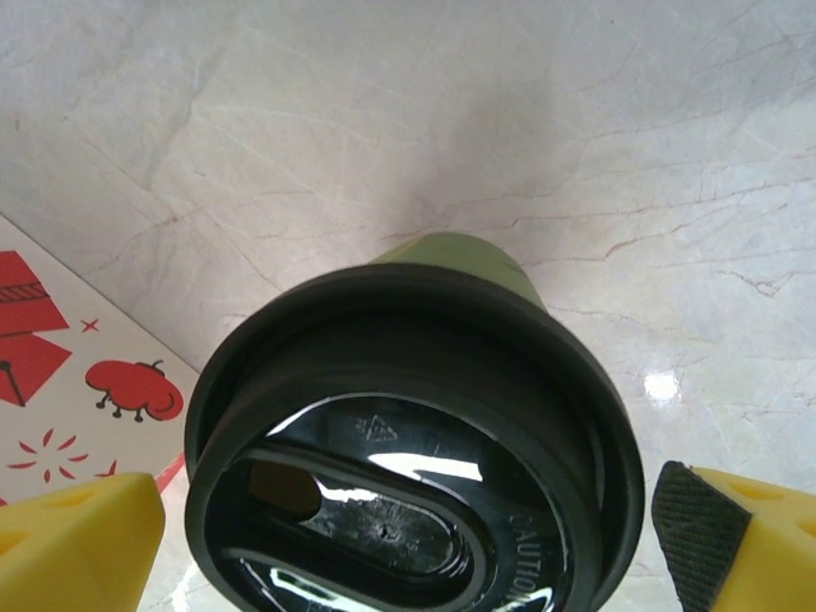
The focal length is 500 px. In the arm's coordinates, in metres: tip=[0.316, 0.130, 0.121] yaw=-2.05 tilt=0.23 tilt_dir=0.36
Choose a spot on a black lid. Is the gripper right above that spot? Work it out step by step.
Black lid: at (408, 446)
Where the gripper would land: (410, 496)
Error right in the image ≈ 0.002 m
Error up in the image ≈ 0.017 m
Image right, in the arm's axes = (cos(yaw), sin(yaw)) = (cos(-2.05), sin(-2.05)) = (-0.461, -0.887)
Image up, in the arm's axes = (-sin(yaw), cos(yaw)) = (0.887, -0.461)
Move = error right · image right + error up · image up = 0.002 · (-0.461, -0.887) + 0.017 · (0.887, -0.461) = (0.014, -0.010) m
Target = tip + move = (0.316, 0.130) + (0.014, -0.010) = (0.330, 0.120) m
Length of the move = √(0.014² + (-0.010)²) = 0.017 m
Lined up (within 0.02 m)? 0.017 < 0.02, so yes
